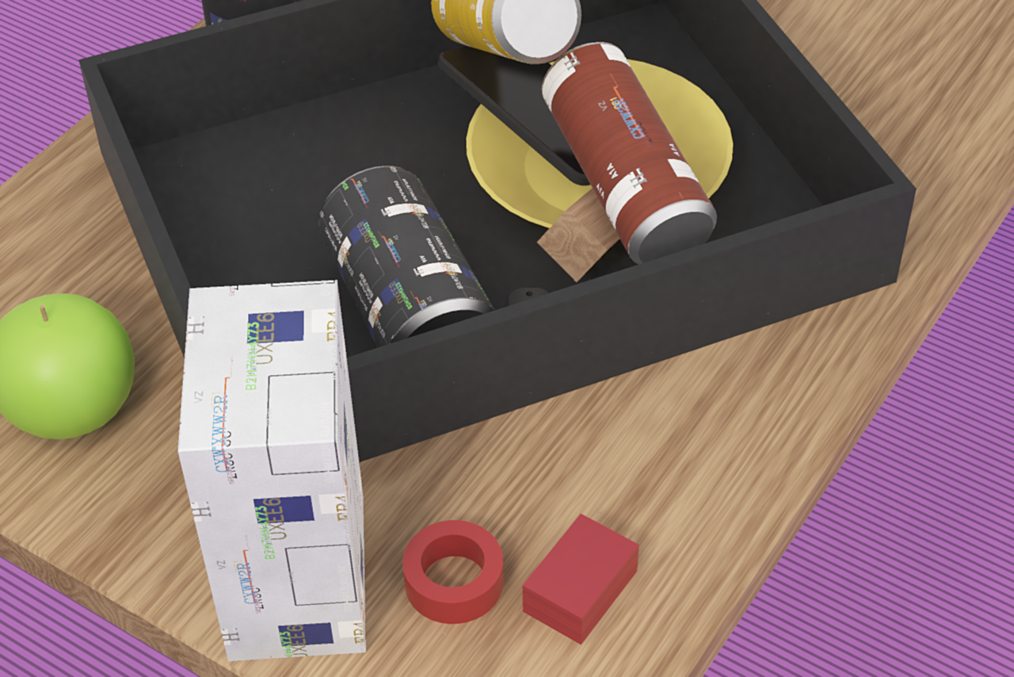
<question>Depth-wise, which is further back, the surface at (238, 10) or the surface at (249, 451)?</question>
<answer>Looks like the surface at (238, 10).</answer>
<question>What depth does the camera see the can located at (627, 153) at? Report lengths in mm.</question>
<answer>Maybe 983mm.</answer>
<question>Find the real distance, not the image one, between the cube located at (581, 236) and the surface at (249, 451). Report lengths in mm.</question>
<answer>303mm or so.</answer>
